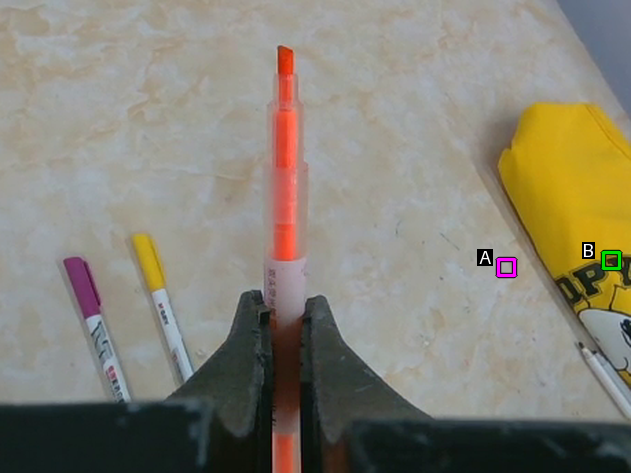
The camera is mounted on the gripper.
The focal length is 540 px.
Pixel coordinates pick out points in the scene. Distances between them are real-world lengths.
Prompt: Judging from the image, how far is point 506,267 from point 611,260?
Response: 9.2 cm

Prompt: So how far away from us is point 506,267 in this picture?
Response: 52.0 cm

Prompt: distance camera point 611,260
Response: 50.5 cm

